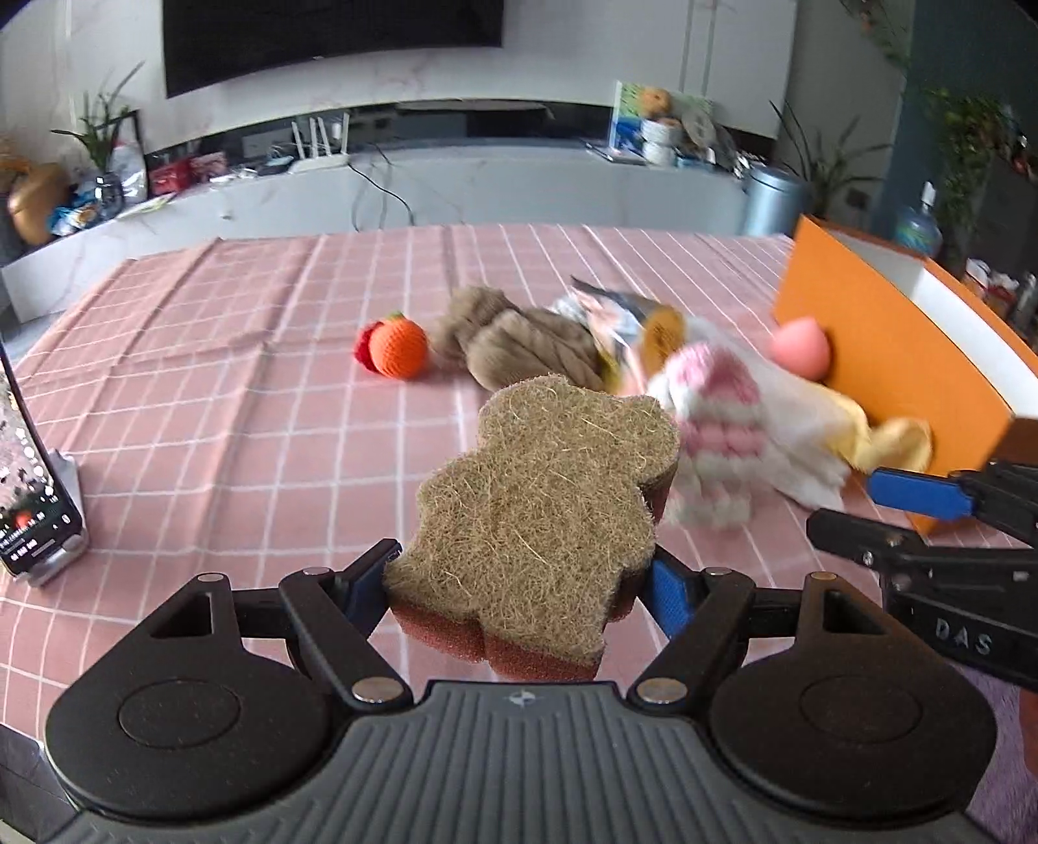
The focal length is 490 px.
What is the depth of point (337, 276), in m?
0.478
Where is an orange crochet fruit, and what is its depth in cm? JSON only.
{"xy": [398, 347], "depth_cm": 32.6}
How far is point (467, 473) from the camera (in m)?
0.140
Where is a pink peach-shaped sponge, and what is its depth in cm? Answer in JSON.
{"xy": [802, 350], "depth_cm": 35.7}
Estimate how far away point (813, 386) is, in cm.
30.8
